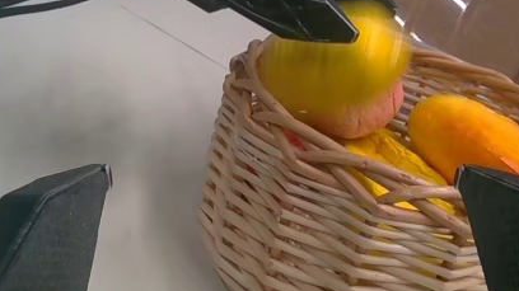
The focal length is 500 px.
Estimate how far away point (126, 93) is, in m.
0.414
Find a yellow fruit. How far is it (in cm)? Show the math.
Position in the image: (454, 130)
Opposite edges: (441, 174), (494, 112)
Apparent span = √((494 - 441)² + (174 - 112)²) = 82 px
Actual span ≈ 4.6 cm
Depth = focal length × actual span / apparent span = 500 × 4.6 / 82 = 28.0 cm
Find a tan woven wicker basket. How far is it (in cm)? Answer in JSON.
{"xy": [369, 286], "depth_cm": 18.0}
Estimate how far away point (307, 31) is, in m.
0.193
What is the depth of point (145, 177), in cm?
31.3
